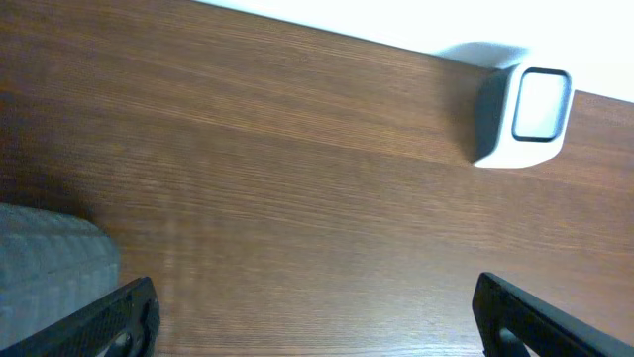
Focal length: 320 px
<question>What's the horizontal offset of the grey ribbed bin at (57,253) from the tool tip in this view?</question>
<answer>18.4 centimetres left</answer>
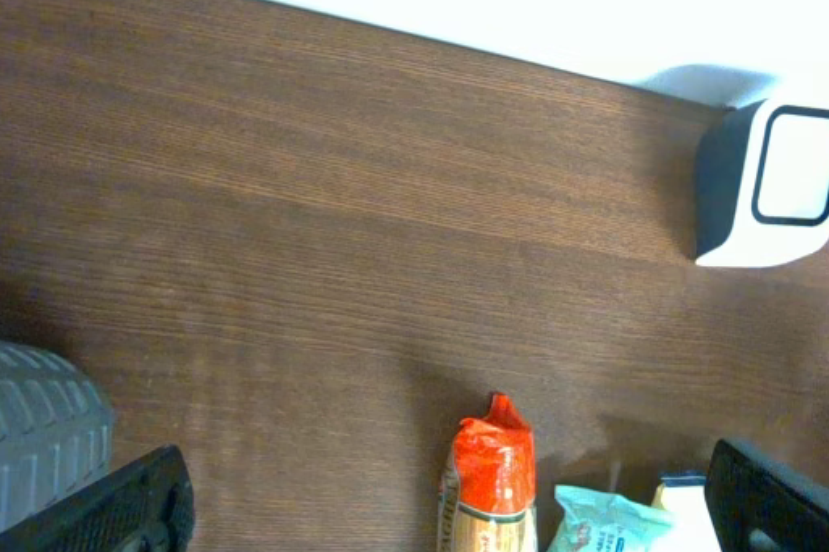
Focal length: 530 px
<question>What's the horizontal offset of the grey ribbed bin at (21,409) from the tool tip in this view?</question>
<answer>19.2 centimetres left</answer>
